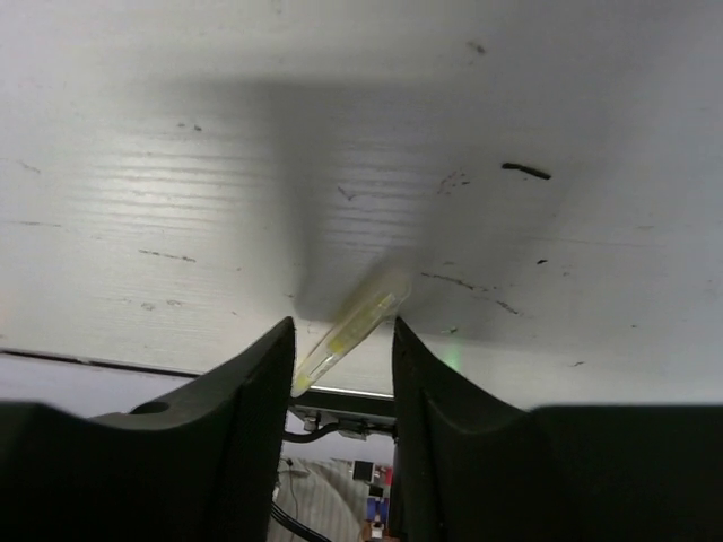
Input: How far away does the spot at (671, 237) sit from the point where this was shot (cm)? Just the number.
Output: 8.8
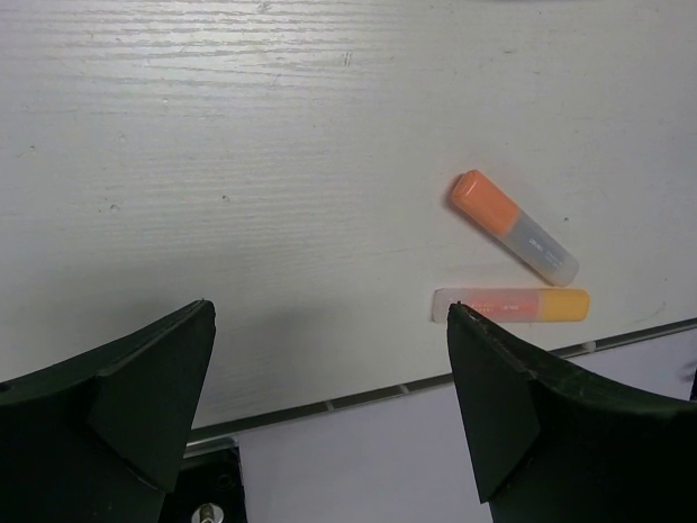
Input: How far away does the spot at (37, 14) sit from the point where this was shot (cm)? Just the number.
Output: 19.0
